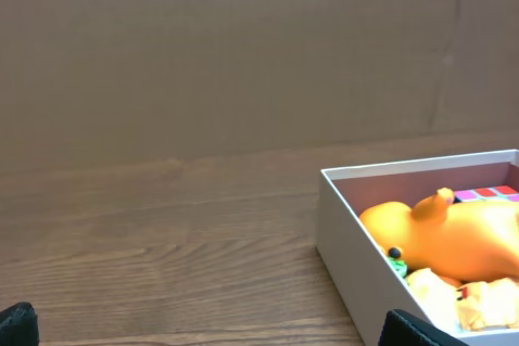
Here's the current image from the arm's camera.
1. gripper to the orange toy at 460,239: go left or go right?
Right
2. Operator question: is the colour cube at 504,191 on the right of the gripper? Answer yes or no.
Yes
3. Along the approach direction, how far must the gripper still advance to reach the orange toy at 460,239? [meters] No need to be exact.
0.15 m
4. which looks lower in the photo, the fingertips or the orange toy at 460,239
The fingertips
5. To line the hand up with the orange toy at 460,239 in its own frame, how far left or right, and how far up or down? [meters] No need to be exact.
0.19 m to the right, 0.07 m down
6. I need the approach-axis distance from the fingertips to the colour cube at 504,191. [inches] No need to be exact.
9 in
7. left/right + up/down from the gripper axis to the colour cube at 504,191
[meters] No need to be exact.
0.28 m to the right, 0.07 m down
